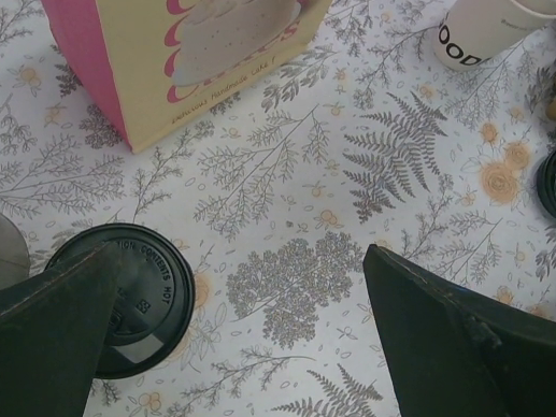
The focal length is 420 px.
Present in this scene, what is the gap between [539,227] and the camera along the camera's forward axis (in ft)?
1.490

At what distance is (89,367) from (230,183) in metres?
0.275

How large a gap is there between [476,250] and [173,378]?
0.311 metres

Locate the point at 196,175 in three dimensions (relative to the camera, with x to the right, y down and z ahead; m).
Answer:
(-0.074, -0.030, 0.379)

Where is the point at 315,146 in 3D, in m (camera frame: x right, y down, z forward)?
(0.036, -0.060, 0.414)

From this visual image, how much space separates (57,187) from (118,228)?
0.145 m

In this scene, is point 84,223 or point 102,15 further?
point 84,223

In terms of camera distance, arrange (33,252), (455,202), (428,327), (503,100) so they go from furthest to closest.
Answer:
(503,100)
(455,202)
(33,252)
(428,327)

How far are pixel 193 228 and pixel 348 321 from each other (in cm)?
16.2

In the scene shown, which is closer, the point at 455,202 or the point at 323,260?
the point at 323,260

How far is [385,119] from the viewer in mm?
440

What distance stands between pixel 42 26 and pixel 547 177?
1.698 feet

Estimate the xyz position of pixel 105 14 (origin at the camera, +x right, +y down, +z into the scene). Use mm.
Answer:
(-84, -95, 197)

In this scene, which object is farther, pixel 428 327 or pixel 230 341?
pixel 230 341

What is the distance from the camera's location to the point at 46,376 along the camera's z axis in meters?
0.093

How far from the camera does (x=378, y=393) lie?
1.230 feet

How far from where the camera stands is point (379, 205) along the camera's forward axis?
16.38 inches

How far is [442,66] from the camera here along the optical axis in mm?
473

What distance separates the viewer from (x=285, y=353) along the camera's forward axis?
363 mm

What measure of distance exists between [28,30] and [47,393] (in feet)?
1.283

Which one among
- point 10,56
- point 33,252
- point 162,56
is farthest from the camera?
point 10,56

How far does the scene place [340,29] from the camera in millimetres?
452

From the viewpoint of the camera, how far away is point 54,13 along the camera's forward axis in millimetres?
272
